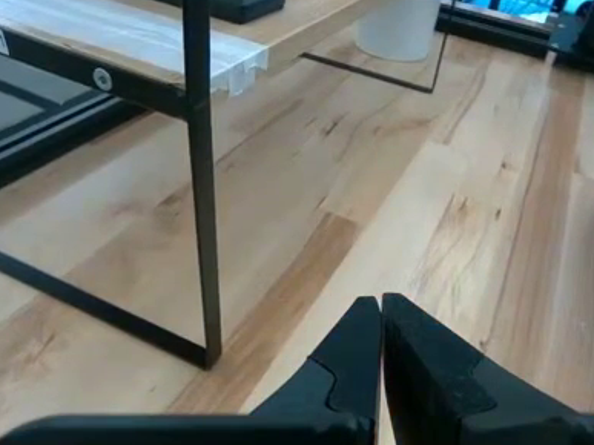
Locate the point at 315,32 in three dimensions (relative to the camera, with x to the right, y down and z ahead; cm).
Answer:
(0.9, -8.6, 22.7)

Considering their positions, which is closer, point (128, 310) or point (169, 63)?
point (169, 63)

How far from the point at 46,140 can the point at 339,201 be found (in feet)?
0.720

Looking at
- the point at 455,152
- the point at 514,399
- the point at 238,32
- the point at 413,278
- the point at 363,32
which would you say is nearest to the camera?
the point at 514,399

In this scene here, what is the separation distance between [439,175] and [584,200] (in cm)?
12.3

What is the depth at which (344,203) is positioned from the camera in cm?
36.6

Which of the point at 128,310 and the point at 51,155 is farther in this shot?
the point at 51,155

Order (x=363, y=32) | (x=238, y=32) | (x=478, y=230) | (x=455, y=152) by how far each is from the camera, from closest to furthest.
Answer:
(x=238, y=32), (x=478, y=230), (x=455, y=152), (x=363, y=32)

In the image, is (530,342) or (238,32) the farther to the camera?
(530,342)

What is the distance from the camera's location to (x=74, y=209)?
0.337m

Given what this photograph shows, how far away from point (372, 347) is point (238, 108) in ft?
1.357

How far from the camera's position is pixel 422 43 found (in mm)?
591

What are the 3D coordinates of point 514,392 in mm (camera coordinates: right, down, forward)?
(28, 22, 61)

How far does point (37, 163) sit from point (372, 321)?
0.352 meters

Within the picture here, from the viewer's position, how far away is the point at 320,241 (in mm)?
331

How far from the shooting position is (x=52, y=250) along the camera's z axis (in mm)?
306

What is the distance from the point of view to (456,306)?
29.5 cm

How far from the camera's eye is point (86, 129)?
40.7 cm

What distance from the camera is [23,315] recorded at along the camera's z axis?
0.877ft

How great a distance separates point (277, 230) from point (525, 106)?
0.355 meters

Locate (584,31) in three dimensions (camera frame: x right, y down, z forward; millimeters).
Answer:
(383, -255, 635)

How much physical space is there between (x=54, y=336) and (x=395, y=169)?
0.272 metres

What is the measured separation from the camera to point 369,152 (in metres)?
0.426
